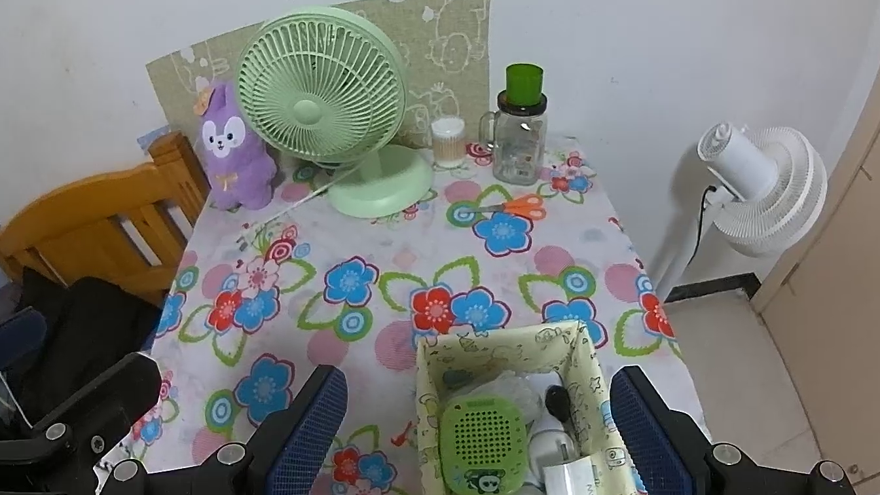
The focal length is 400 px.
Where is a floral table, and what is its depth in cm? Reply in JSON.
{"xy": [324, 341], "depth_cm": 45.8}
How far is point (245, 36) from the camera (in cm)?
48.5
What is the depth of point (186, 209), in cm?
64.9
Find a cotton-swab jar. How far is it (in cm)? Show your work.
Pixel: (448, 141)
Opposite edges: (447, 116), (449, 168)
Apparent size = √((449 − 447)² + (168 − 116)²) = 52 px
True size ≈ 8.7 cm
Depth = focal length × true size / apparent size = 400 × 8.7 / 52 = 66.9 cm
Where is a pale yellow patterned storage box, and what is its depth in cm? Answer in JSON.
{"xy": [596, 393], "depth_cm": 31.7}
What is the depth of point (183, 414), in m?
0.38
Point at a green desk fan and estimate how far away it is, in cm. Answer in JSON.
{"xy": [324, 112], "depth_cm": 40.7}
